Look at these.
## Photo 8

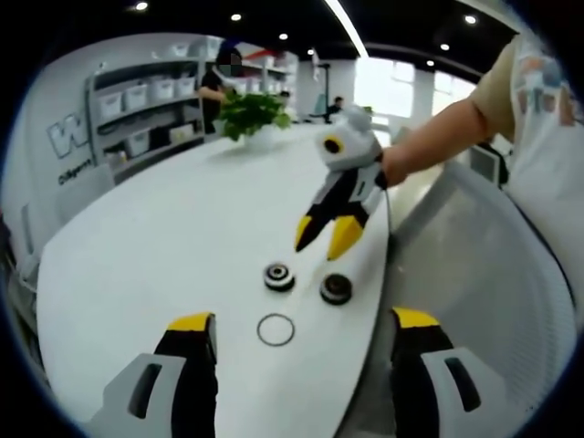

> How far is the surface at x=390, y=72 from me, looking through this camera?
3.19 m
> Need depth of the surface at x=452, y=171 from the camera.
0.22 m
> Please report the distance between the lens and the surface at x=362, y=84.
3.61 m
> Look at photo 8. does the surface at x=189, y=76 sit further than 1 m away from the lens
yep
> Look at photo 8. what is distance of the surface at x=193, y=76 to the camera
1.71 m
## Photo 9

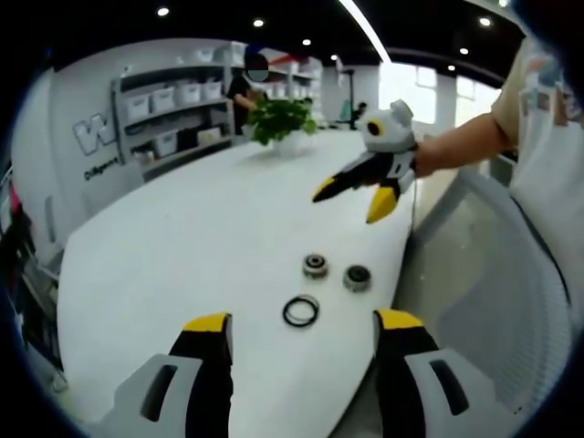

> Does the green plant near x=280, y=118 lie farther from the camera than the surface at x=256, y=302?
yep
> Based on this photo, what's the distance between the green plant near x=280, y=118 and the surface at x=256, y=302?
0.76 m
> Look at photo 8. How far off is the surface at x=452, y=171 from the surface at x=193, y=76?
2.88 m
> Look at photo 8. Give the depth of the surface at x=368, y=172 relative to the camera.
0.22 m
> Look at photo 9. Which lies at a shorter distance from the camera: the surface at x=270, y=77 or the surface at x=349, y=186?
the surface at x=349, y=186
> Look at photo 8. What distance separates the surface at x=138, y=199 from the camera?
0.50 m
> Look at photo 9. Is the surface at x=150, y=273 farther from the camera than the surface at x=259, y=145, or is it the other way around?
the surface at x=259, y=145
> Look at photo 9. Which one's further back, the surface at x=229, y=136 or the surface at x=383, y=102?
the surface at x=383, y=102
